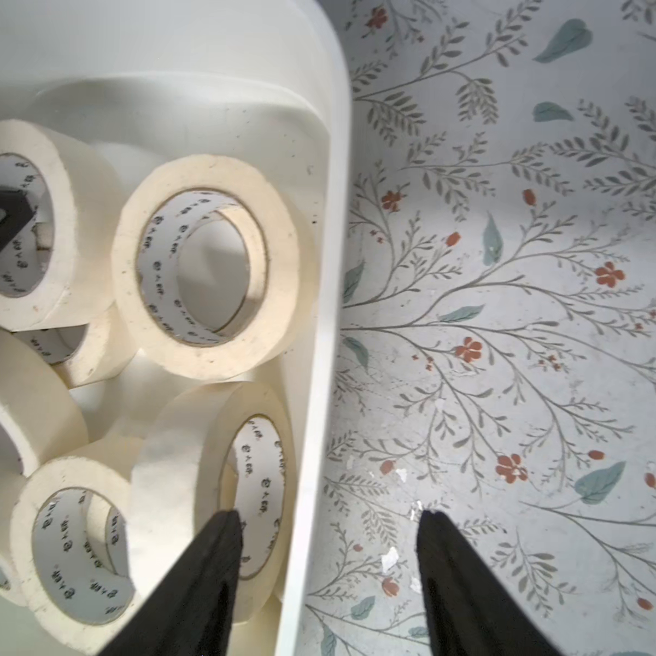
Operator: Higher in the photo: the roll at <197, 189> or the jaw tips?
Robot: The roll at <197, 189>.
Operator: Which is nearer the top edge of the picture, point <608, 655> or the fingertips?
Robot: The fingertips.
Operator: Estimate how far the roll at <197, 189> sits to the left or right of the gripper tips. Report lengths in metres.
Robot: 0.076 metres to the left.
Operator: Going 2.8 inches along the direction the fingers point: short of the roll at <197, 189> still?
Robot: Yep.
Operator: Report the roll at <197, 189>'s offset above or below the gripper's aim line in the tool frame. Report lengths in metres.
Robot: 0.058 metres up.
